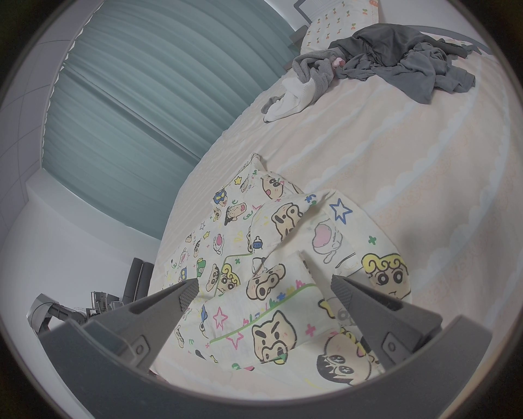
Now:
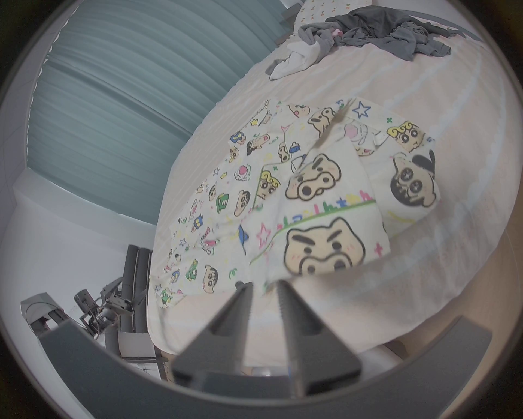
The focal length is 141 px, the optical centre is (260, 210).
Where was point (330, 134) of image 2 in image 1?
[297, 234]
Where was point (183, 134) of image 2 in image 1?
[191, 158]
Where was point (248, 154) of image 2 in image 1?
[225, 224]
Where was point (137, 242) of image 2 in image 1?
[143, 256]
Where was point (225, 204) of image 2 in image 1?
[201, 272]
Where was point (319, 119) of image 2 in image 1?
[282, 219]
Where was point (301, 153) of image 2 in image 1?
[261, 255]
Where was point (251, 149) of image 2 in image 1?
[228, 218]
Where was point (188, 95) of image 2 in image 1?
[197, 121]
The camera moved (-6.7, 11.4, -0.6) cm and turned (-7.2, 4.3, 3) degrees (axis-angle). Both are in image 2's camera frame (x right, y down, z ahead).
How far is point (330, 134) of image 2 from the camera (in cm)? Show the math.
Match in image 1: (297, 234)
Lens distortion: too large to triangulate
Depth by eye ≈ 17.6 cm
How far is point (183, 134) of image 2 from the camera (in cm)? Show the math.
Match in image 1: (191, 158)
Lens distortion: too large to triangulate
Depth by eye ≈ 127.1 cm
